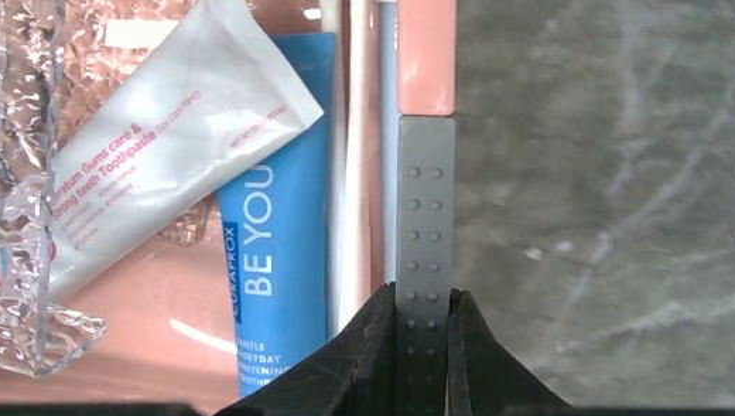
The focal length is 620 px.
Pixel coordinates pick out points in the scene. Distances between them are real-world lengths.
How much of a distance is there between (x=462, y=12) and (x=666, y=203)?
0.293 feet

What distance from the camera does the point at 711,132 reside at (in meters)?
0.180

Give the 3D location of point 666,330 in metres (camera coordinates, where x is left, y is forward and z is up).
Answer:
(-0.102, 0.196, -0.042)

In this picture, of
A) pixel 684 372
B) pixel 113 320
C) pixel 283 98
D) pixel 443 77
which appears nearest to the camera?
pixel 443 77

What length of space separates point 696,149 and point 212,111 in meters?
0.146

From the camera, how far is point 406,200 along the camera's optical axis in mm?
120

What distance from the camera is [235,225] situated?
0.635 ft

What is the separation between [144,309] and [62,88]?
0.081 meters

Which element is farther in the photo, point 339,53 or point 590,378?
point 590,378

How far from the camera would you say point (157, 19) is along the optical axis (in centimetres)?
19.9

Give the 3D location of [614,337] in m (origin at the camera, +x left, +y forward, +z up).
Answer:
(-0.085, 0.201, -0.045)

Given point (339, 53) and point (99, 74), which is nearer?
point (339, 53)

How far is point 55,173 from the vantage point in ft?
0.646

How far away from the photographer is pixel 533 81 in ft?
0.623

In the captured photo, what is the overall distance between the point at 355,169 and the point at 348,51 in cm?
3.4

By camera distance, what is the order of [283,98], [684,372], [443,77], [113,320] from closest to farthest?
[443,77], [283,98], [684,372], [113,320]

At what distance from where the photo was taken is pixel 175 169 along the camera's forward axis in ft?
0.609

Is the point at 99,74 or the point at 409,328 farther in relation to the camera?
the point at 99,74

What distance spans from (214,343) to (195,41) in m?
0.109

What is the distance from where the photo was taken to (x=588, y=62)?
0.606 feet

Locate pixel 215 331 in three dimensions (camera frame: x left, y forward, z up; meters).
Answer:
(0.054, 0.229, -0.045)

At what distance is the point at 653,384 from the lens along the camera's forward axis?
201 mm

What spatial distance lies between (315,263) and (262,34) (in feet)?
0.226
